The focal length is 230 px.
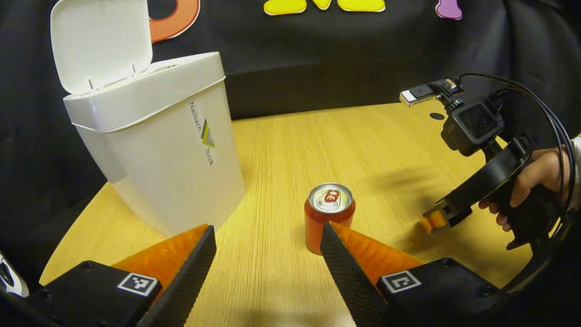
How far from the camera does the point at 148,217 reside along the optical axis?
0.974 feet

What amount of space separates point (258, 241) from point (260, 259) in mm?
37

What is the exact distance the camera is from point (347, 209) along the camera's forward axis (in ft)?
0.801

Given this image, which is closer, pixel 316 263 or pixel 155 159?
pixel 155 159

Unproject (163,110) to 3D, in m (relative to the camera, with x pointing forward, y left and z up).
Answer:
(0.204, 0.134, 0.060)

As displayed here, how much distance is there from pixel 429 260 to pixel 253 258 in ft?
0.865

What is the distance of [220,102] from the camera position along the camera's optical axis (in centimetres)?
29.3

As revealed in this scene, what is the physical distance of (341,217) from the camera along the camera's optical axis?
24.5cm

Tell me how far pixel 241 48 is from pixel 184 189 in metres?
0.431

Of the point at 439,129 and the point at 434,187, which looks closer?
the point at 434,187

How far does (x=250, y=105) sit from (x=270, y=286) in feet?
1.732

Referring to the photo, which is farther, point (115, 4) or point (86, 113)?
point (115, 4)

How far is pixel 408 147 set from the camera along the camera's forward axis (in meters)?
0.485

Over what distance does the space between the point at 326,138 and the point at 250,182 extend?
23.2 centimetres

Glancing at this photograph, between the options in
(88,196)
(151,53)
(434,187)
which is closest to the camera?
(151,53)

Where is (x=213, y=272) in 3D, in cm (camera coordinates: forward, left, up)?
(28.5, 10.7, -18.7)

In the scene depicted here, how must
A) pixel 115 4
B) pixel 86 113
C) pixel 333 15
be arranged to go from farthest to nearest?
pixel 333 15, pixel 115 4, pixel 86 113

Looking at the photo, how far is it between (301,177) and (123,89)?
0.359m

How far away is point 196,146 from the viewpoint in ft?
0.886

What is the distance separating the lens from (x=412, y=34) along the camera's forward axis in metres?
0.487

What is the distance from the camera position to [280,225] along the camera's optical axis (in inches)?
14.02

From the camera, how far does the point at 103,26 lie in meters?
0.197

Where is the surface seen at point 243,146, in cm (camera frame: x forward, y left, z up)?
(56.3, 12.0, 4.7)
